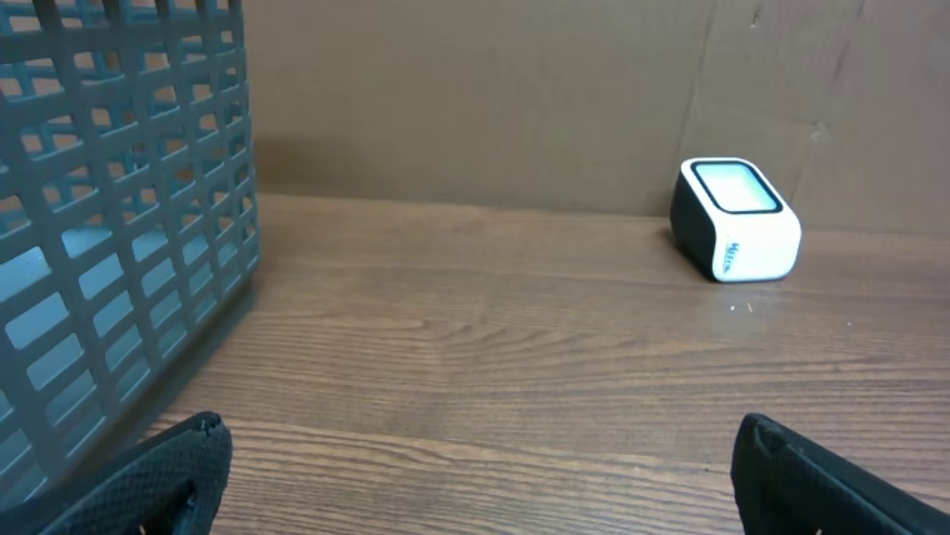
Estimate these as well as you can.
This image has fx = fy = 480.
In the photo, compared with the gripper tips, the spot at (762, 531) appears lower.
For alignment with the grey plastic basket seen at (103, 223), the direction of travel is left.
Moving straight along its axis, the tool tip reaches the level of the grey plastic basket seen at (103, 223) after 152 millimeters.
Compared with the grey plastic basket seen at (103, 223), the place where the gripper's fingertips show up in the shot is lower.
